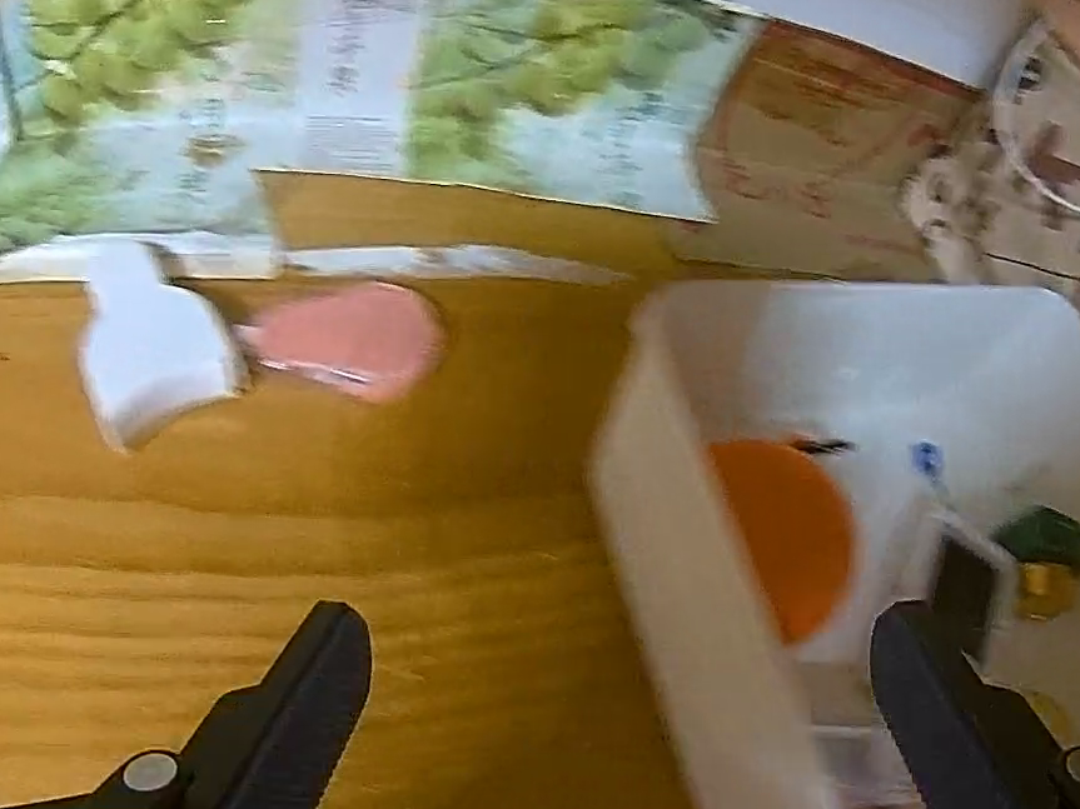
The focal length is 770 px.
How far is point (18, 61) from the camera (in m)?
0.245
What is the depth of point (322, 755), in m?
0.089
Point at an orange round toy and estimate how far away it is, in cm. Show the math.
Pixel: (795, 523)
Endpoints: (762, 440), (831, 613)
Size in pixels = √((831 - 762)² + (613 - 440)²) = 186 px
Real size ≈ 6.5 cm
Distance from the camera = focal length · real size / size in pixels = 770 · 6.5 / 186 = 26.9 cm
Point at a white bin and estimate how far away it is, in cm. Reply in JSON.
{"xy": [996, 376], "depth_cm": 35.0}
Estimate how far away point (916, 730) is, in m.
0.092
